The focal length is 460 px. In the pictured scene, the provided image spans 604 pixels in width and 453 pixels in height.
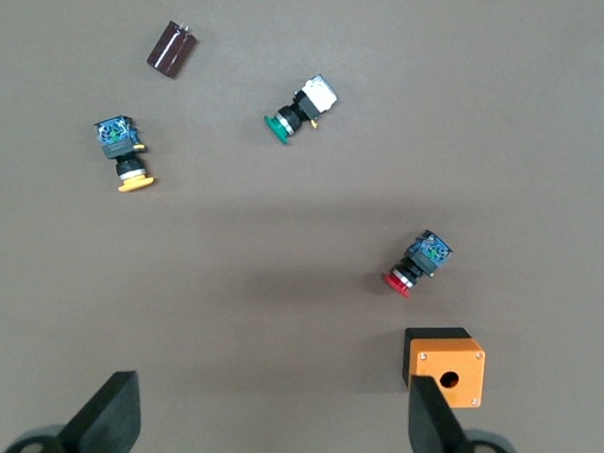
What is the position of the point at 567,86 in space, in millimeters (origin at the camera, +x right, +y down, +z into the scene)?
(303, -160, 513)

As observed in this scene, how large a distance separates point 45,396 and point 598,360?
711 millimetres

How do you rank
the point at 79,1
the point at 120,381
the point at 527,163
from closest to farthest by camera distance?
1. the point at 120,381
2. the point at 79,1
3. the point at 527,163

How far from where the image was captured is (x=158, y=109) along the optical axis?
1.688ft

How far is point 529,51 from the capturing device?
0.504 metres

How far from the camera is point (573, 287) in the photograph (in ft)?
1.856

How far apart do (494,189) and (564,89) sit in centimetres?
13.6

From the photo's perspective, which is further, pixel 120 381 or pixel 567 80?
pixel 567 80

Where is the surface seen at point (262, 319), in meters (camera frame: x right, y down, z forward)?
(-0.049, 0.114, 0.570)

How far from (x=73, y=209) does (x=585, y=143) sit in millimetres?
604

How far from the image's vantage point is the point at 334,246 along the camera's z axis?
0.551 meters

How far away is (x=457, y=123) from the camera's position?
0.520 meters

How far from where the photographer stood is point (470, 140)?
1.722 feet

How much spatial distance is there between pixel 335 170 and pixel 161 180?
202mm

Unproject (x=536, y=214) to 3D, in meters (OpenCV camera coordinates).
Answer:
(0.282, -0.014, 0.545)

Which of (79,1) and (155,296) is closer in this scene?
(79,1)

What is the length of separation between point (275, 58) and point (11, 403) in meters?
0.541

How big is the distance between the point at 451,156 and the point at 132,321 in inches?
16.98

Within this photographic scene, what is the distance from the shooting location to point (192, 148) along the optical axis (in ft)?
1.719

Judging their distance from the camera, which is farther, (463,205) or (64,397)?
(64,397)

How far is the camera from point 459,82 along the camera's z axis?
0.510 m

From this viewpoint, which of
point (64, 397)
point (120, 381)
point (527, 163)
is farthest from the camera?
point (64, 397)

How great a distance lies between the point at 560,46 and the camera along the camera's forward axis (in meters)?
0.503
